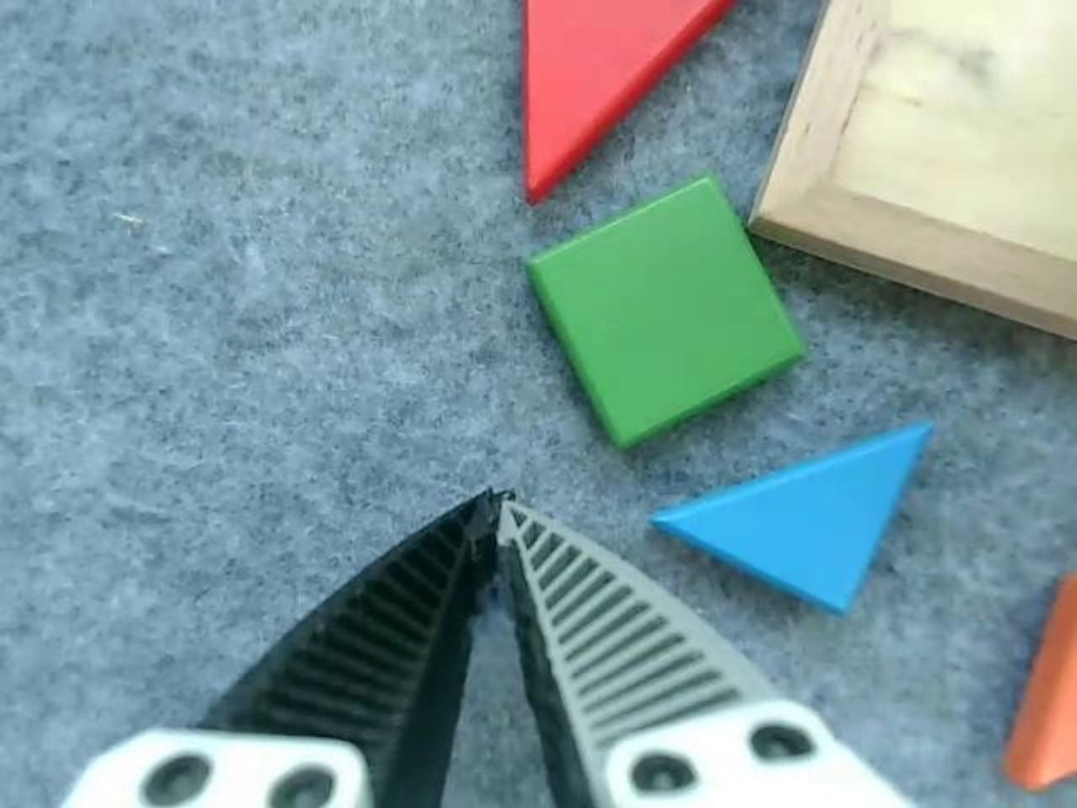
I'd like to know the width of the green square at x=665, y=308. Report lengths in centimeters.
3.5 cm
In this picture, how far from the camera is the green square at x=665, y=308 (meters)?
0.125 m
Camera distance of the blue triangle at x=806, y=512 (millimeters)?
123 mm
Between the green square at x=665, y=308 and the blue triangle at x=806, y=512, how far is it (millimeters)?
40 mm
